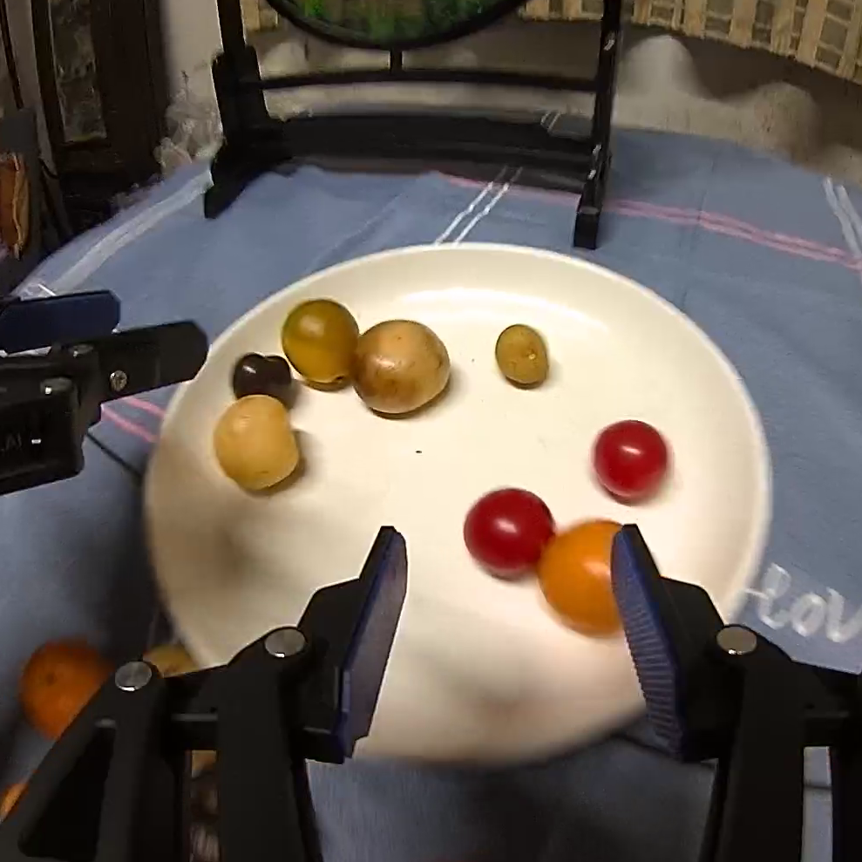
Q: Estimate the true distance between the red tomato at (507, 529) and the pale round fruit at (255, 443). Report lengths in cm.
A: 10.7 cm
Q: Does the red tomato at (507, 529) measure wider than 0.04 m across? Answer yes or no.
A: no
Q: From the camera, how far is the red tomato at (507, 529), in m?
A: 0.177 m
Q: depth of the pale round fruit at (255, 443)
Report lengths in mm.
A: 198 mm
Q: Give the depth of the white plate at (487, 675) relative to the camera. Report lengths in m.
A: 0.165 m
